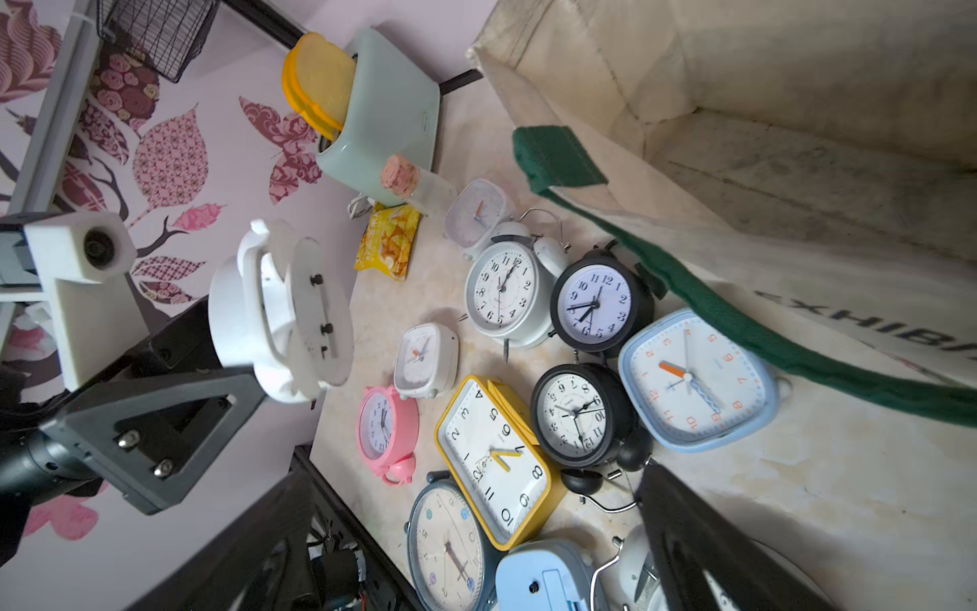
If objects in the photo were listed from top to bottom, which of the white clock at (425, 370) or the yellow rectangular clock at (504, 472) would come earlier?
The white clock
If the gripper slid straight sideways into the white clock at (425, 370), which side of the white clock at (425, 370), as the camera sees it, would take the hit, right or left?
Right
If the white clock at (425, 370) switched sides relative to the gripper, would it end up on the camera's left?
No
